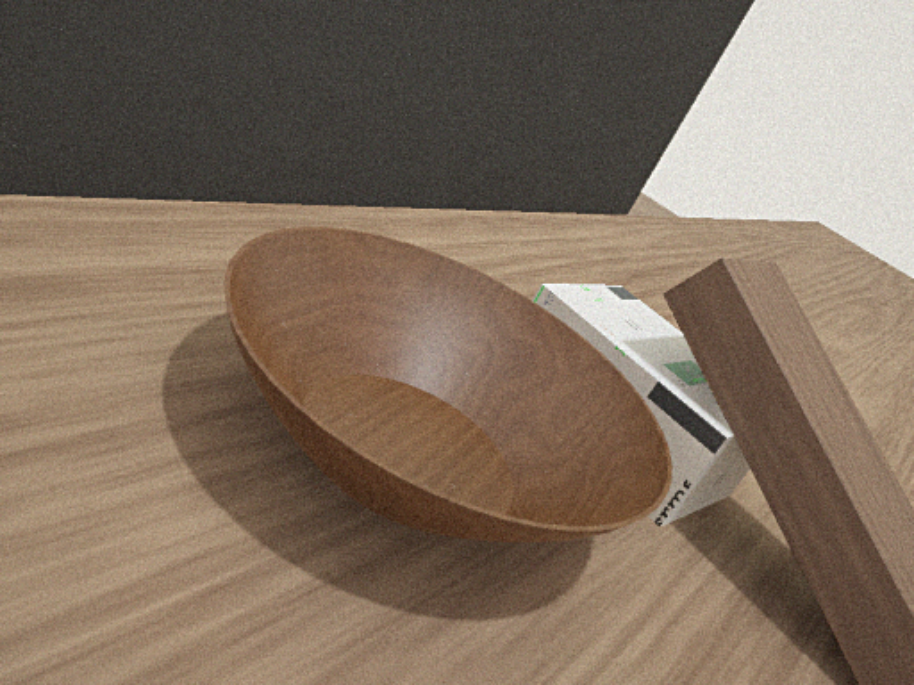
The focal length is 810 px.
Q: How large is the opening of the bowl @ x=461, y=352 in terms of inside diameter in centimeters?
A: 15.9
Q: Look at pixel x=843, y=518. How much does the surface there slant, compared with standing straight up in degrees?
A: 0
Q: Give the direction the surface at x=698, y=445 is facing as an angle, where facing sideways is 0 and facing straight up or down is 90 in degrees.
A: 0
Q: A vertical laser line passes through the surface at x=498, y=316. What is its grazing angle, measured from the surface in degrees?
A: 38
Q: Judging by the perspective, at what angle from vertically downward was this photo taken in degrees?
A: 65
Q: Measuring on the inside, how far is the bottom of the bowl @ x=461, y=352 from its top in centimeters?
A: 4.3
